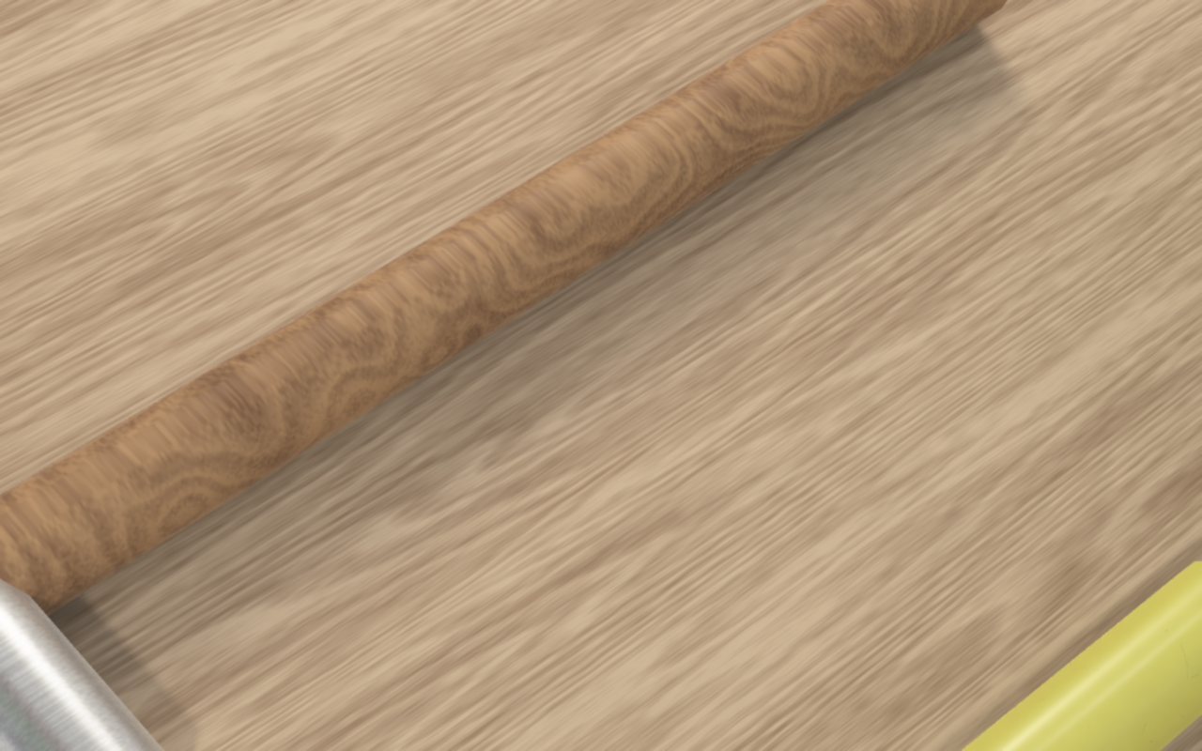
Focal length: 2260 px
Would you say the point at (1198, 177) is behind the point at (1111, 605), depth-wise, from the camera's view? Yes.
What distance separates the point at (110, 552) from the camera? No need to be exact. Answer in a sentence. The picture puts the point at (110, 552) at a depth of 44 centimetres.
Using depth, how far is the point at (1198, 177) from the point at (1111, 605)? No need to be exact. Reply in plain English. Straight-line distance, the point at (1198, 177) to the point at (1111, 605): 14 centimetres.
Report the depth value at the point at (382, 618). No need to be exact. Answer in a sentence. In camera coordinates, the point at (382, 618) has a depth of 46 centimetres.
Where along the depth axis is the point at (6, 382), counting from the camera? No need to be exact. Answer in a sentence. The distance from the camera to the point at (6, 382) is 48 centimetres.
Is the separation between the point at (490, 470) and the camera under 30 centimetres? No.
